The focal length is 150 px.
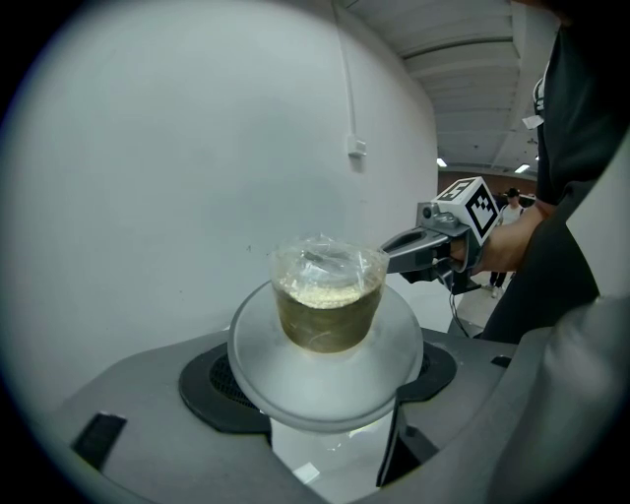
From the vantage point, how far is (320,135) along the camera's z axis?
493 mm

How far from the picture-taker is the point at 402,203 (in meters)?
1.032

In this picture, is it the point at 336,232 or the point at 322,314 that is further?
the point at 336,232

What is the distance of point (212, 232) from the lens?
0.371 metres

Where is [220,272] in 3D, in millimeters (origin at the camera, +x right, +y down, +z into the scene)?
(-295, 63, 411)

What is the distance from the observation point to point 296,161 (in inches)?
18.55

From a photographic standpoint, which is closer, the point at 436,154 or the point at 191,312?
the point at 191,312

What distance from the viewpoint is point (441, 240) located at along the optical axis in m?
0.152

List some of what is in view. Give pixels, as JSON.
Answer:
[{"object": "small container", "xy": [329, 305]}]

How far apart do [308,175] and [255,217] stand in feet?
0.814

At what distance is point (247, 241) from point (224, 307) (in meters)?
0.240

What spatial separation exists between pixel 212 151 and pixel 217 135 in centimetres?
4.9

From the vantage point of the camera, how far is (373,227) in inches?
33.62

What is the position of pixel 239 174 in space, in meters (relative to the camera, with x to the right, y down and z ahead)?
(-0.223, -0.224, 0.376)

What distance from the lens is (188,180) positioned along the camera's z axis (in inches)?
11.68

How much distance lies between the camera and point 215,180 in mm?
340

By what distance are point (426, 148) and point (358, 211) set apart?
4.817ft

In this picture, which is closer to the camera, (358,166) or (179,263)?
(179,263)
